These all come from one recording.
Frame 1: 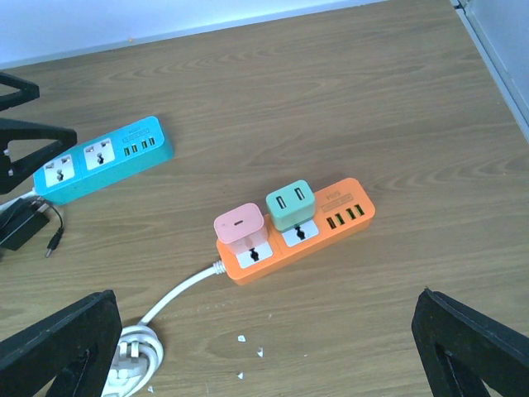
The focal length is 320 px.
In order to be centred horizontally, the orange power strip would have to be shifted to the left.
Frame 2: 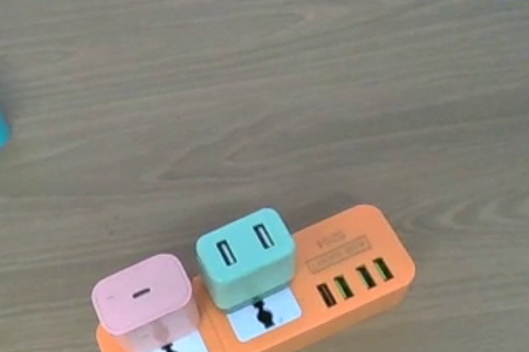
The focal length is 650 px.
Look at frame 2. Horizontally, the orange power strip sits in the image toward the right.
